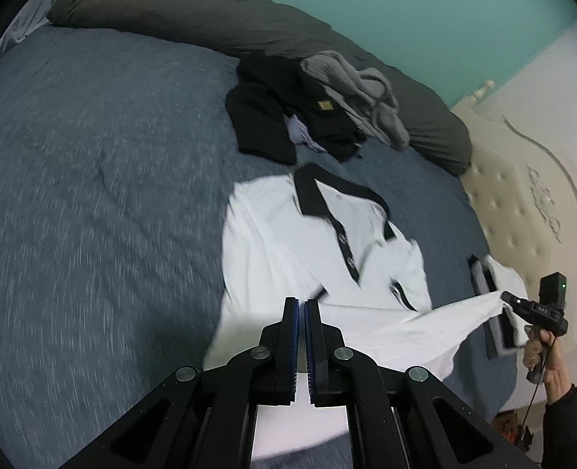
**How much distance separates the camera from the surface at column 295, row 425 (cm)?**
Roughly 22.4 cm.

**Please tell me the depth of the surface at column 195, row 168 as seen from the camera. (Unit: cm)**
Roughly 32.0 cm.

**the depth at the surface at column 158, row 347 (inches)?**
Roughly 7.9 in.

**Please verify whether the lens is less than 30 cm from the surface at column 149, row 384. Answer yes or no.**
Yes.

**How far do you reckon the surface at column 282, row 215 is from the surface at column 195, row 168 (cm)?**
Roughly 14.6 cm.

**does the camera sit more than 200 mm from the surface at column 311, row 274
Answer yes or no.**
Yes.

